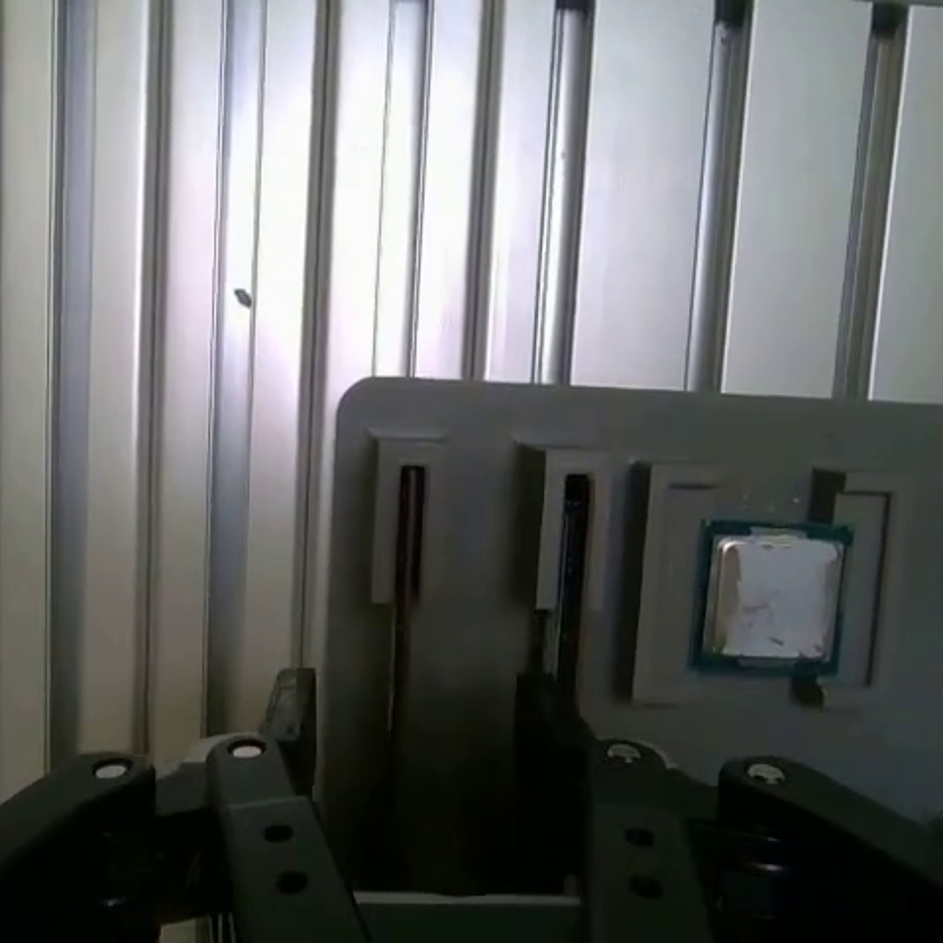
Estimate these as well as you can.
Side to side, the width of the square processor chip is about 1.3 inches.
